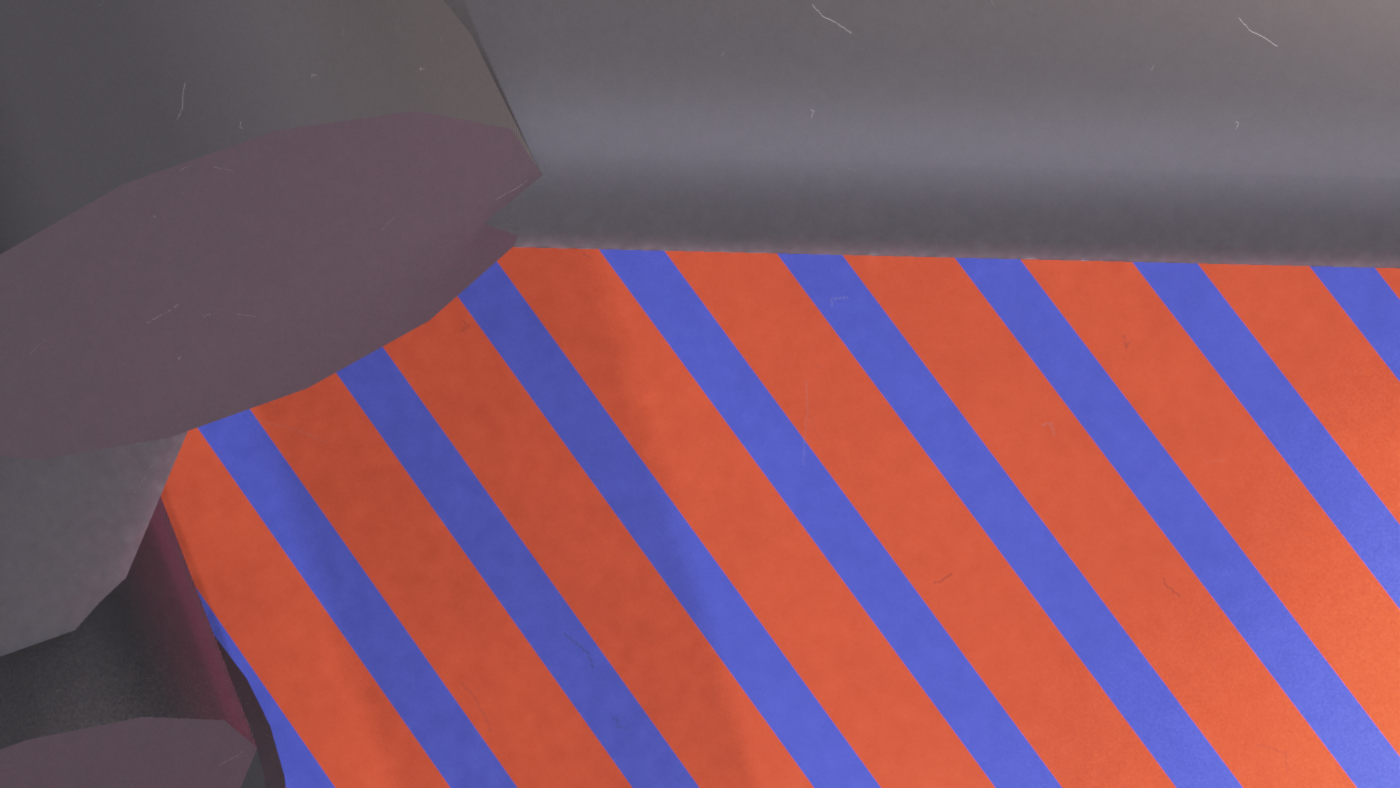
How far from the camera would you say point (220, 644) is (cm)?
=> 116.7
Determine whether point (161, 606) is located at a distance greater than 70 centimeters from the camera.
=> yes
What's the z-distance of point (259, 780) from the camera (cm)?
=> 115.3
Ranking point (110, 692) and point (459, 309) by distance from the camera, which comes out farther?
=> point (459, 309)
